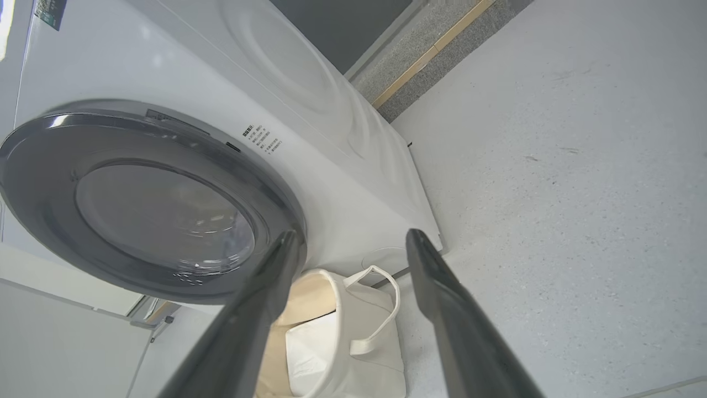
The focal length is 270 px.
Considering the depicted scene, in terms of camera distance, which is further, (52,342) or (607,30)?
(52,342)

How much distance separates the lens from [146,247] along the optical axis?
565 mm

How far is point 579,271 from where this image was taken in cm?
41.9

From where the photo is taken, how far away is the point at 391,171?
577 millimetres

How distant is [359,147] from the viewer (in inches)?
20.45

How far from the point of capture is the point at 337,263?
0.602 meters

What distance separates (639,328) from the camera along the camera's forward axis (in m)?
0.336

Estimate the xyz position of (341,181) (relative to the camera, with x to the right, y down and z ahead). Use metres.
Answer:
(-0.017, -0.026, 0.438)

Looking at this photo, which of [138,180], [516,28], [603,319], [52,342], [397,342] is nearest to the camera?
[603,319]

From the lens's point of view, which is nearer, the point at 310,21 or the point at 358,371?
the point at 358,371

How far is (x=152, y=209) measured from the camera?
1.697 feet

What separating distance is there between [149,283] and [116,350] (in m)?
1.702

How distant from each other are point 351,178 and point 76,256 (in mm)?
538

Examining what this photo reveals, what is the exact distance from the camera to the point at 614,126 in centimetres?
48.6

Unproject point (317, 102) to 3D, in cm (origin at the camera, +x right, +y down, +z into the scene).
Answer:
(-6.2, -16.9, 48.8)

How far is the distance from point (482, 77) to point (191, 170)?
2.723 feet

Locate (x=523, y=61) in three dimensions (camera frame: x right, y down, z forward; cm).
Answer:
(47.2, -37.3, 73.5)

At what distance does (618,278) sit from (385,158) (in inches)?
17.11

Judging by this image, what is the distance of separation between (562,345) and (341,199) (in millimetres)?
399

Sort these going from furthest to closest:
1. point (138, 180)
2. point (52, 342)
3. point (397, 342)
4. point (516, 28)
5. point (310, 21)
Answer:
point (52, 342)
point (310, 21)
point (516, 28)
point (397, 342)
point (138, 180)

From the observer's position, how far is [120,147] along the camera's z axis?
0.344 meters

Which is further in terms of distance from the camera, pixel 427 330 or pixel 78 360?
pixel 78 360

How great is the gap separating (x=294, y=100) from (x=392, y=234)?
0.997 ft
